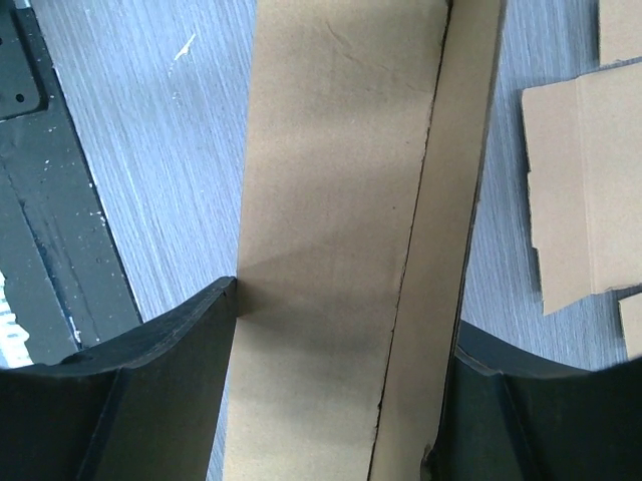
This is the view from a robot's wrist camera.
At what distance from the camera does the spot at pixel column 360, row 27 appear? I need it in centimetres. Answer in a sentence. From the lens, the spot at pixel column 360, row 27 is about 10.9 centimeters away.
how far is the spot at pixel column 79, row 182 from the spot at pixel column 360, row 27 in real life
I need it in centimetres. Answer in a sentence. The spot at pixel column 360, row 27 and the spot at pixel column 79, row 182 are 28.9 centimeters apart.
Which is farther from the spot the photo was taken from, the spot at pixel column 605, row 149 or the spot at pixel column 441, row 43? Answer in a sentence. For the spot at pixel column 605, row 149 versus the spot at pixel column 441, row 43, the deeper object is the spot at pixel column 605, row 149.
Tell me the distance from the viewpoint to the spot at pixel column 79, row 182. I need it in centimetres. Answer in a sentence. The picture puts the spot at pixel column 79, row 182 at a depth of 31.1 centimeters.
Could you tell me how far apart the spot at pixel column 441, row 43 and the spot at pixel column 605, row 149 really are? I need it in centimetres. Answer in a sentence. The direct distance between the spot at pixel column 441, row 43 and the spot at pixel column 605, row 149 works out to 27.4 centimeters.
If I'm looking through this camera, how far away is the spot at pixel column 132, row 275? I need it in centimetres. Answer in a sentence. The range from the camera to the spot at pixel column 132, row 275 is 33.0 centimeters.
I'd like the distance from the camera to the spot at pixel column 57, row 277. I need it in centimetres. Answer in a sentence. The camera is separated from the spot at pixel column 57, row 277 by 32.9 centimeters.
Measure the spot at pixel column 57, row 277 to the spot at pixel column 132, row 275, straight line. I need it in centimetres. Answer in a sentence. A string stretched from the spot at pixel column 57, row 277 to the spot at pixel column 132, row 275 would measure 6.4 centimeters.
